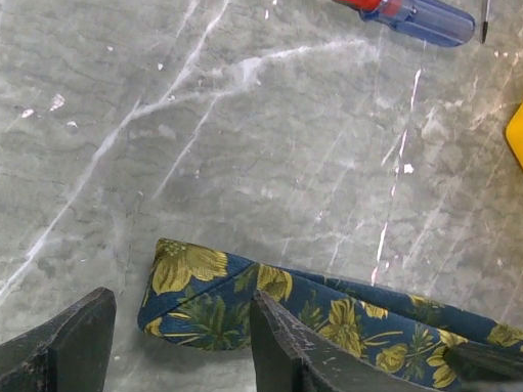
How far across, left or right, is the blue-and-red screwdriver located at 424,17 from the jaws? Measure in millimetres.
right by 133

how far ahead of the gripper tips is the blue-and-red screwdriver located at 424,17 along its axis
Measure in millimetres. Just the number.
178

